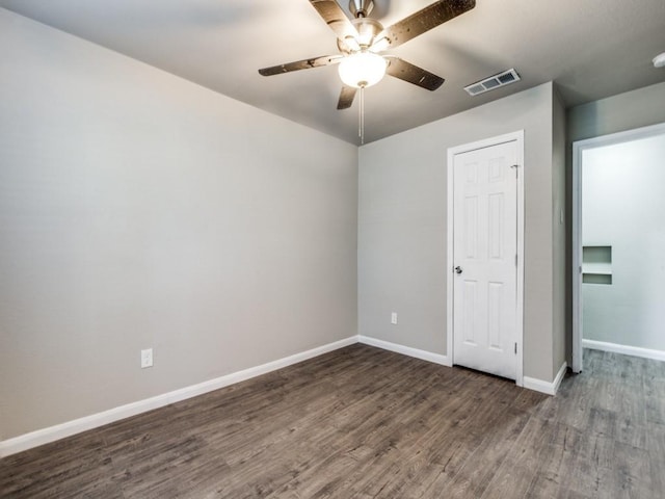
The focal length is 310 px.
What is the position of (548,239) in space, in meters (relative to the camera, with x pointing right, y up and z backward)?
(1.80, 0.08, -2.56)

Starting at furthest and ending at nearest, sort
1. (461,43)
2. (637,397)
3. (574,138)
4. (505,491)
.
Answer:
(574,138) → (637,397) → (461,43) → (505,491)

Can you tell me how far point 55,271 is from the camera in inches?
77.0

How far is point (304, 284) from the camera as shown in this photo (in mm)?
3422

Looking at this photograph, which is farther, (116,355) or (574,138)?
(574,138)

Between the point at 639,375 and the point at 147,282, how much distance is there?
14.6 feet

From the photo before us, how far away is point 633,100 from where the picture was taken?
8.71ft

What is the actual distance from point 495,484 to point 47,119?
3357 mm

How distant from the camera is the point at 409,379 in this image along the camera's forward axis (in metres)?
2.88

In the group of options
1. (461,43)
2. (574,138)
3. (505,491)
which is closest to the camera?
(505,491)

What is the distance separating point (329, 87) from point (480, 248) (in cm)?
204

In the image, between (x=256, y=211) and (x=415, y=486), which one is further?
(x=256, y=211)

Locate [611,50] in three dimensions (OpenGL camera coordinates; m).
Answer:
(1.90, 1.35, -2.09)

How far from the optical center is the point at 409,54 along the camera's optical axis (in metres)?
2.17

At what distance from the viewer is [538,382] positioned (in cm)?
260

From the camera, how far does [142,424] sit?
7.00 ft

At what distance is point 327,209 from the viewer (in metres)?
3.67

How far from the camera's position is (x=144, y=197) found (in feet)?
7.57

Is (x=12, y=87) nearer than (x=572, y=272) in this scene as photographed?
Yes

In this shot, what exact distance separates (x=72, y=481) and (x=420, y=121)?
3.85m

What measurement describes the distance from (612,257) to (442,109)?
2724mm

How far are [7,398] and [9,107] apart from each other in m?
1.72

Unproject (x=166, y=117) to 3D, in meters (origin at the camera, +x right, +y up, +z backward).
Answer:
(-1.30, 1.03, -2.41)
